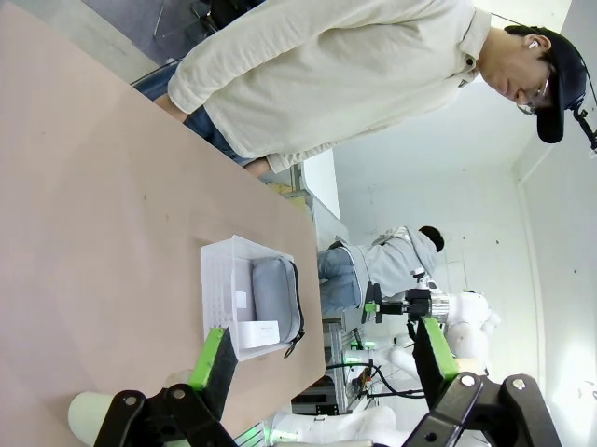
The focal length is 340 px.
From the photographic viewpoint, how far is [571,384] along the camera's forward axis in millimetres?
2061

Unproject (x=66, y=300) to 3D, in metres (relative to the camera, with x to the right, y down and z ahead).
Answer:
(-0.267, 0.082, 0.318)

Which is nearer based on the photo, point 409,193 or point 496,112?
point 496,112

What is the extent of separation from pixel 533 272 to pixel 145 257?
3.58 metres

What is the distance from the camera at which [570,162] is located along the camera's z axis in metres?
2.13

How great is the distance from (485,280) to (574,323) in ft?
3.52

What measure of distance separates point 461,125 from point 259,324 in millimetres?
2733

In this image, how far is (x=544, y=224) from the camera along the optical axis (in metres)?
2.67

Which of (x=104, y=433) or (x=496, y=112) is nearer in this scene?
(x=104, y=433)

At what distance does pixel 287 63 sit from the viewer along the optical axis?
1.963 ft

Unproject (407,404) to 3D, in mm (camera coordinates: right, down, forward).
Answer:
(1094, 1781, 2979)

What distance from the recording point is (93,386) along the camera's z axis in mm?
324

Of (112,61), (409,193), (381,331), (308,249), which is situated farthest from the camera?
(409,193)

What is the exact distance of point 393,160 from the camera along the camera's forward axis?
10.509ft

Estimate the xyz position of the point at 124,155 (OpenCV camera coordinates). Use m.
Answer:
(-0.254, -0.106, 0.440)

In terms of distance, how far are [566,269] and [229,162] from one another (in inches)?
118.93

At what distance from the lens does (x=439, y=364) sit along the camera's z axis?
10.4 centimetres

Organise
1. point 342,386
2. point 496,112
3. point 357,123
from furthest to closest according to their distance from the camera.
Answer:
point 496,112, point 342,386, point 357,123

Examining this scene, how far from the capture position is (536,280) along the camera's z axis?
2821 mm

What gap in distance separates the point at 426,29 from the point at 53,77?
23.30 inches

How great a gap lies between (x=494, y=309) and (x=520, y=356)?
0.59 metres

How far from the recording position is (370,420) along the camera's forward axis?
0.90m

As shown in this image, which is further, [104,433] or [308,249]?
[308,249]
